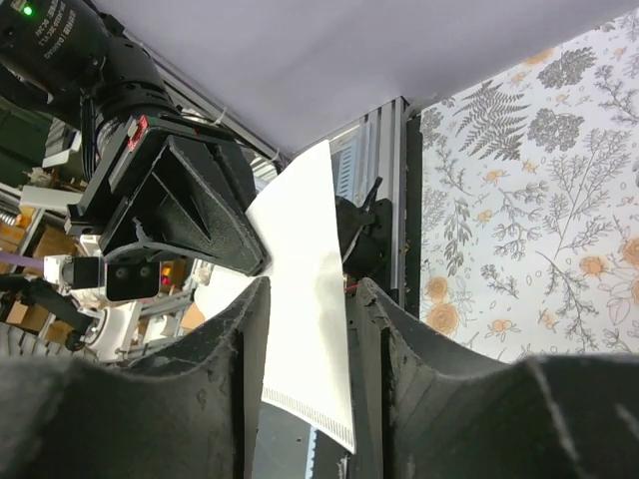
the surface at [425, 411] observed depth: 5.6 centimetres
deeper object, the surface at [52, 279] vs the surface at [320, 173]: The surface at [52, 279]
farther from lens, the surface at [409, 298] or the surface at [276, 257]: The surface at [409, 298]
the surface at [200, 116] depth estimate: 73.8 centimetres
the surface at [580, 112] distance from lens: 45.0 centimetres
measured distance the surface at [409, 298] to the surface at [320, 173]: 37.7 centimetres
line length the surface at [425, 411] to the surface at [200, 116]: 76.8 centimetres
